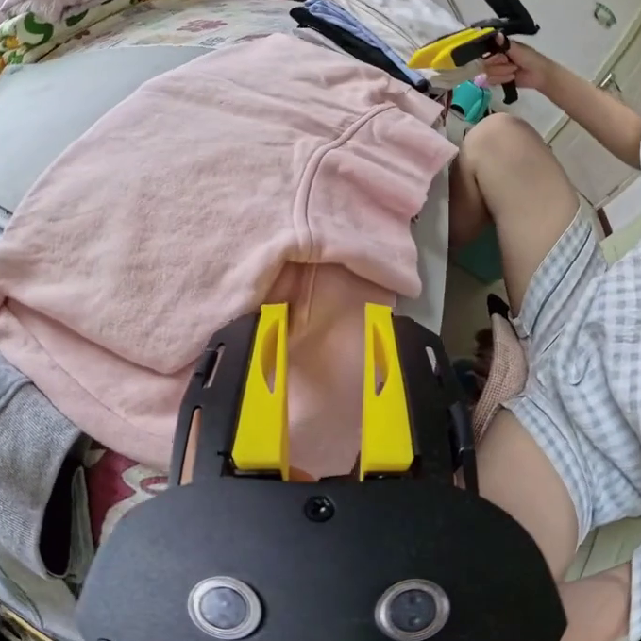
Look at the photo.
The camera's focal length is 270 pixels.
lens-to-soft pink fleece hoodie at column 220, row 216 distance:
269 mm
lens-to-spot at column 193, row 95 distance:
332 mm
lens-to-spot at column 362, row 128 distance:
372 mm
lens-to-spot at column 139, row 156 distance:
274 mm
lens-to-spot at column 228, row 140 distance:
309 mm
lens-to-spot at column 353, row 138 distance:
358 mm
Euclidean distance the soft pink fleece hoodie at column 220, row 216 to the spot at column 193, row 95:
306 mm
